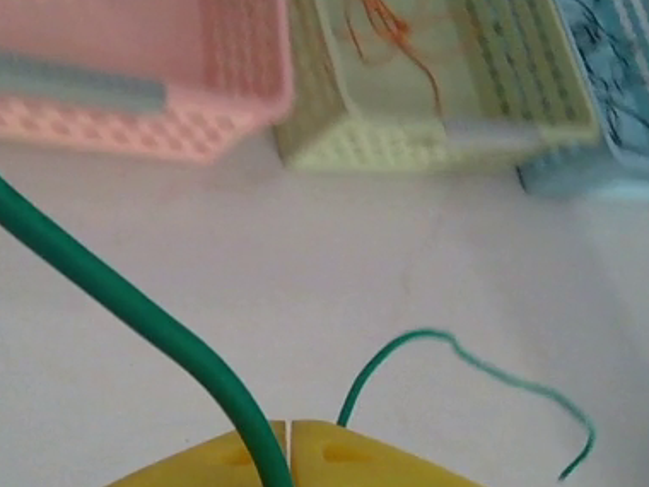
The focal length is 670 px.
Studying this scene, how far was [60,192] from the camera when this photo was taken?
1.072ft

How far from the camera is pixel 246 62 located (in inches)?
13.84

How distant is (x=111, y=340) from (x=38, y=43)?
6.39 inches

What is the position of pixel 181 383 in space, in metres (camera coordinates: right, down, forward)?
(-0.070, 0.068, 0.329)

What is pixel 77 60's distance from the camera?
35.0cm

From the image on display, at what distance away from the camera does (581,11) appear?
654 mm

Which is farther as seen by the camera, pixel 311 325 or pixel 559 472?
pixel 559 472

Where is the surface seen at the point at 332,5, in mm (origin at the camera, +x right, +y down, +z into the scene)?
(5, -170, 473)

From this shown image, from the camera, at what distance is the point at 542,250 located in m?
0.508

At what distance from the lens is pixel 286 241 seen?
38.9cm

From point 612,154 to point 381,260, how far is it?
6.71 inches

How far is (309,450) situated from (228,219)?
29.8 cm

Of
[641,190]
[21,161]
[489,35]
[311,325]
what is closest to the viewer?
[21,161]

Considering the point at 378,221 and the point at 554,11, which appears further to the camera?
the point at 554,11

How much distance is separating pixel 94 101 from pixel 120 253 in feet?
0.297

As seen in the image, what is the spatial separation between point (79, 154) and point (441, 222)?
0.242m

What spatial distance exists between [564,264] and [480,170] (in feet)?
0.328

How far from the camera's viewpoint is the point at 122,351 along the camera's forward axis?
1.045 feet

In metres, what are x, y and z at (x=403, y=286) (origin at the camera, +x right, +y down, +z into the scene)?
(0.049, 0.026, 0.426)

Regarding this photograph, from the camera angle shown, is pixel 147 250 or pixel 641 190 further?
pixel 641 190

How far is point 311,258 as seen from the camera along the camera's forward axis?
0.395m

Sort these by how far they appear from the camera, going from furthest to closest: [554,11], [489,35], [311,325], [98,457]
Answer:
[489,35] → [554,11] → [311,325] → [98,457]

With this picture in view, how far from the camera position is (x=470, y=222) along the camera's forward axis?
0.476m
